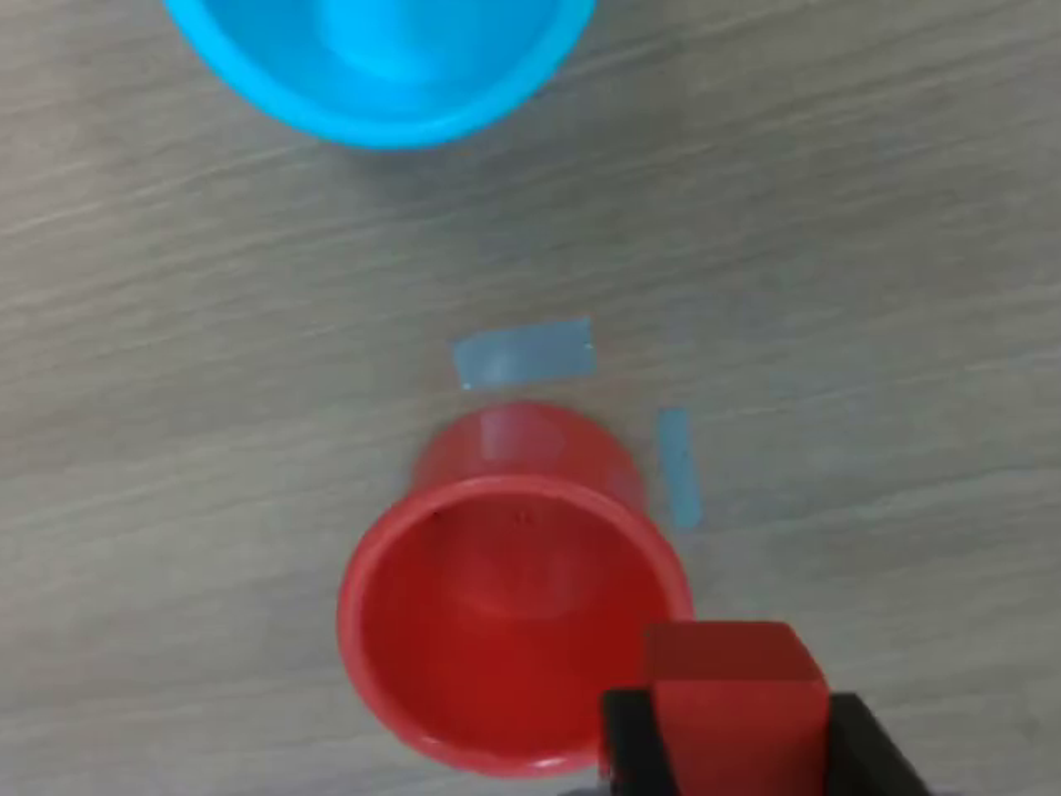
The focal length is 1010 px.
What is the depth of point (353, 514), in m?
0.343
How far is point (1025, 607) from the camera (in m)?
0.346
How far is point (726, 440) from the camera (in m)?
0.328
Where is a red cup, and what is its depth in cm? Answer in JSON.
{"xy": [503, 596], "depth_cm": 34.0}
